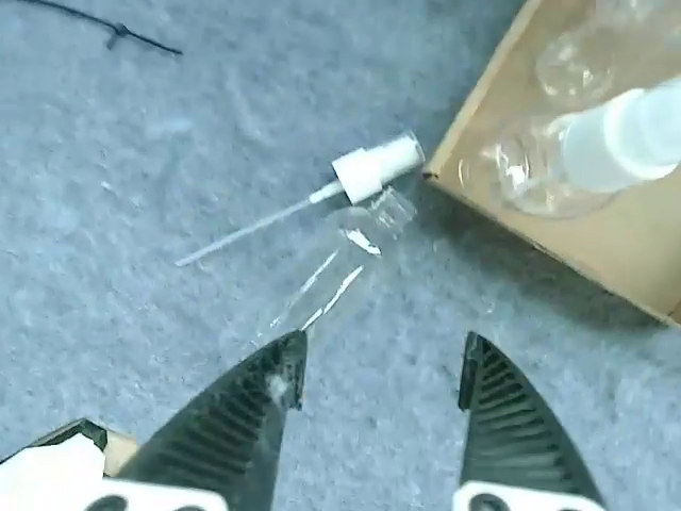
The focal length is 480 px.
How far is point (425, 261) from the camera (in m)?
0.239
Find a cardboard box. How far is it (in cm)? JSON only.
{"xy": [623, 245], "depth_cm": 22.9}
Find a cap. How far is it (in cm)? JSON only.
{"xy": [365, 170], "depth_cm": 21.8}
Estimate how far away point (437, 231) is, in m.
0.236
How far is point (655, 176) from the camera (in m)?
0.109
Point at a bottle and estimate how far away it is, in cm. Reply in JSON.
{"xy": [336, 276], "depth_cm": 24.4}
